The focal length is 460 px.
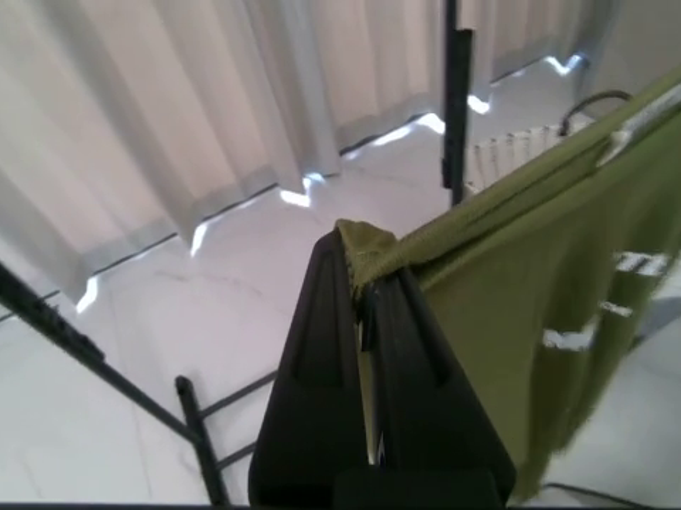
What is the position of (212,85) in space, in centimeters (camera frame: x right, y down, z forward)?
(-37.1, -49.2, 131.1)

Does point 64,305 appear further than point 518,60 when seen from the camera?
No

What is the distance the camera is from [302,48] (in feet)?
4.263

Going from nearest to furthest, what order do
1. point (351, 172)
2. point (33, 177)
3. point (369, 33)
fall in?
point (33, 177) → point (369, 33) → point (351, 172)

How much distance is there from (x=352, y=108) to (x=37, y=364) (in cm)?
131.4

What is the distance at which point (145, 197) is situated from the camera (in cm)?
143.9

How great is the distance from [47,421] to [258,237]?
0.817 metres

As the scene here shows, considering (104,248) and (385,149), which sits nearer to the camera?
(104,248)

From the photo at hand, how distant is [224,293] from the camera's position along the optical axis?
1403mm

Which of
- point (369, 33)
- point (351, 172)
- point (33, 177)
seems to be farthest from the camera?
point (351, 172)

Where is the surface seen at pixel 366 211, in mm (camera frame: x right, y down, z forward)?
(87, -142, 1529)

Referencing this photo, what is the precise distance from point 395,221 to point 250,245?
1.578ft

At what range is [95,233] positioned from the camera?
144.8 centimetres

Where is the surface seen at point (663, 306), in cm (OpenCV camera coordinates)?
(58.9, 9.5, 86.7)

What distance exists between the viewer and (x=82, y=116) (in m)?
1.186

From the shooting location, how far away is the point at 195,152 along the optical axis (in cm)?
143.0

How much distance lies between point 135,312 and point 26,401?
38.8 cm

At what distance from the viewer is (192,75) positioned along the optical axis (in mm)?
1265

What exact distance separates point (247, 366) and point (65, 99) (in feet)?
2.777

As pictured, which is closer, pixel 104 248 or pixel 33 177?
pixel 33 177

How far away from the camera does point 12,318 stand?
1.470 metres

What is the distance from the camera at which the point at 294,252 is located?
1.470m

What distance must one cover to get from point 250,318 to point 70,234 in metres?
0.652
